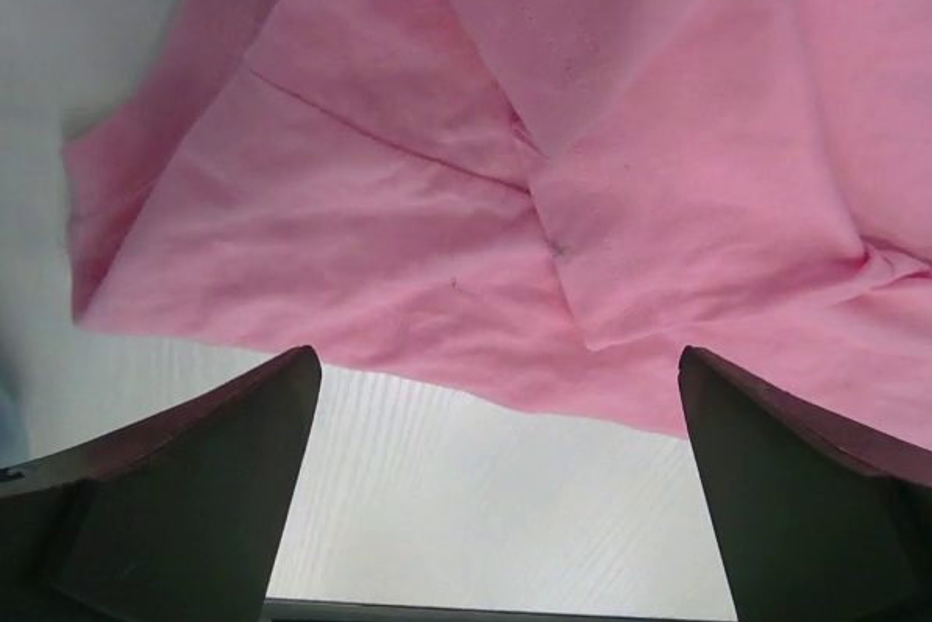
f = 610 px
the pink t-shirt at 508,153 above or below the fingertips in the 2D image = above
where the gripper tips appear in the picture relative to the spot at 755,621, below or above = above
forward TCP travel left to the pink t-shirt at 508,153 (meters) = 0.058
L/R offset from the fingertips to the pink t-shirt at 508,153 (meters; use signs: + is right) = +0.003
